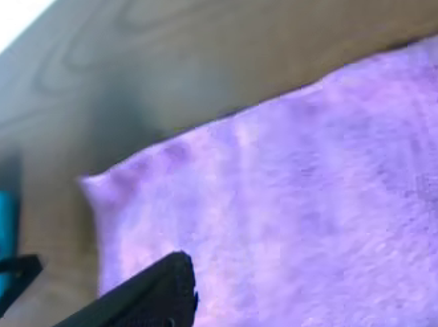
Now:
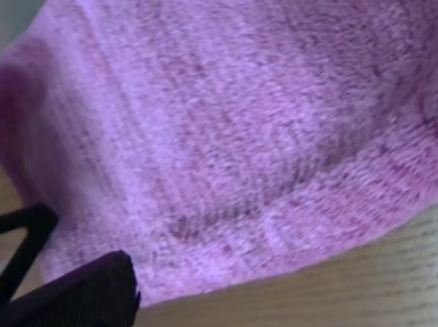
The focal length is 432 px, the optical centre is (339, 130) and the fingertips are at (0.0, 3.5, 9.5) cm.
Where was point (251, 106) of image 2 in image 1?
[369, 274]
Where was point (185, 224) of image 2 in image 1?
out of view
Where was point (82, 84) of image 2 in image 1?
[210, 193]
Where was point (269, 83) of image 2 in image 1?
[393, 263]
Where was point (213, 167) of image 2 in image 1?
[313, 307]
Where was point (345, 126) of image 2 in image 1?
out of view
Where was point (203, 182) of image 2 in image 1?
[298, 315]
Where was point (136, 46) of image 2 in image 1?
[279, 190]
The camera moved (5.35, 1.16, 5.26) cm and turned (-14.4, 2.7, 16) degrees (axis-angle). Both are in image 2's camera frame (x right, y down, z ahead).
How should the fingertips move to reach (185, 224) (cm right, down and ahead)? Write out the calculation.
Match in image 1: out of view, so can't triangulate
Depth by eye ≈ 19.6 cm
Right of the camera = (x - centre x) · depth / focal length = (185 - 339) · 19.6 / 432 = -7.0 cm
Down from the camera = (y - centre y) · depth / focal length = (224 - 130) · 19.6 / 432 = 4.3 cm
Offset = (right, down, depth) - fingertips = (-7.0, 4.3, 19.6) - (0.0, 3.5, 9.5) = (-7.0, 0.8, 10.1) cm
Is that point where the fingertips would close? no
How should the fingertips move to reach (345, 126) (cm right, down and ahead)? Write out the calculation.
Match in image 1: out of view, so can't triangulate
Depth by eye ≈ 13.4 cm
Right of the camera = (x - centre x) · depth / focal length = (345 - 339) · 13.4 / 432 = 0.2 cm
Down from the camera = (y - centre y) · depth / focal length = (126 - 130) · 13.4 / 432 = -0.1 cm
Offset = (right, down, depth) - fingertips = (0.2, -0.1, 13.4) - (0.0, 3.5, 9.5) = (0.2, -3.6, 3.9) cm
Is that point where the fingertips would close? no
